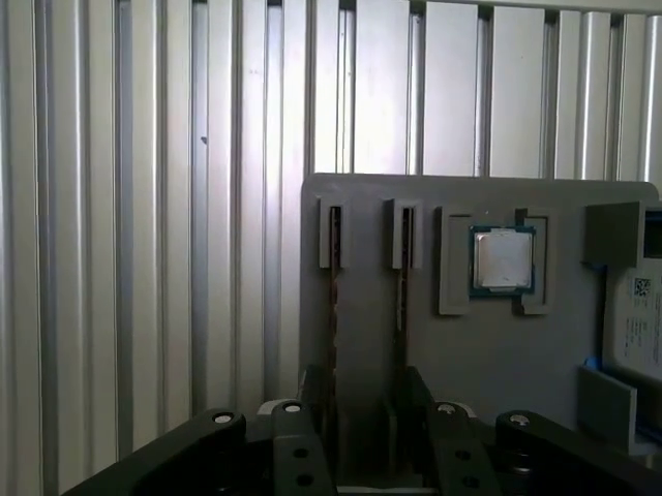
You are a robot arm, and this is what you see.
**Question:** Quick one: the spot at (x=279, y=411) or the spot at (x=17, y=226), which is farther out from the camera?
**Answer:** The spot at (x=17, y=226)

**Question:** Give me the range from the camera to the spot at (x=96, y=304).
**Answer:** 0.221 metres

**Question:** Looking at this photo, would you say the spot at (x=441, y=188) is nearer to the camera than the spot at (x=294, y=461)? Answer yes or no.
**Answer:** No

